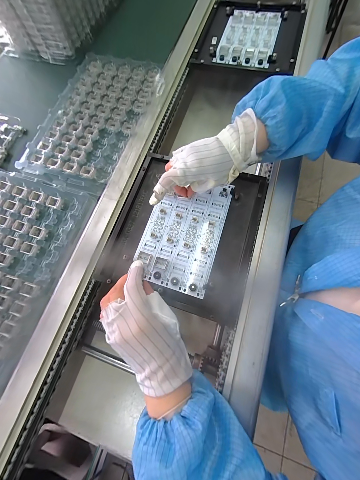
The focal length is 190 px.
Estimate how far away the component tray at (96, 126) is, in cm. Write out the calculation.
Opposite edges: (16, 167), (159, 68)
Actual span ≈ 36.2 cm
Span in the image = √((159 - 16)² + (167 - 68)²) = 174 px
Depth = focal length · actual span / span in the image = 190 · 36.2 / 174 = 39.5 cm
